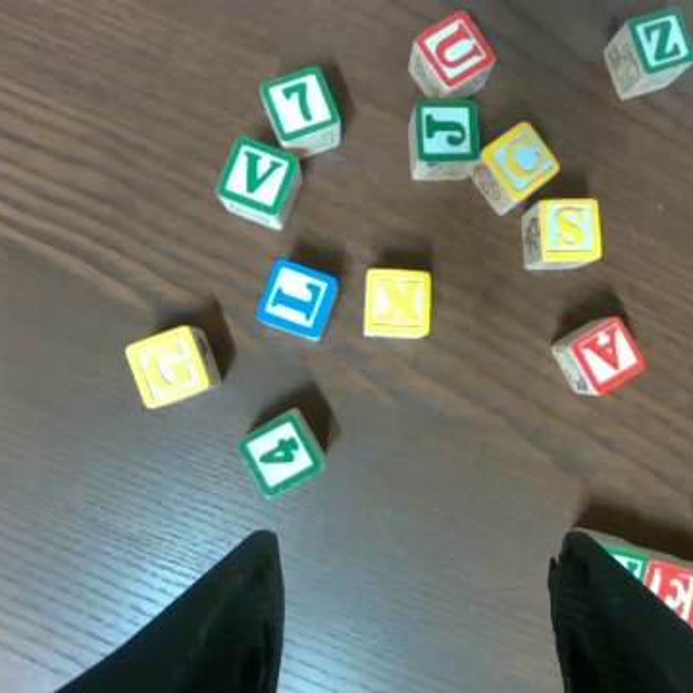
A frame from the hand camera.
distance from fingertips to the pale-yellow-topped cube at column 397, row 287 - 8.1in
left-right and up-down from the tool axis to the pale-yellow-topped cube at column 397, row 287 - 0.3in to the left and 1.3in down
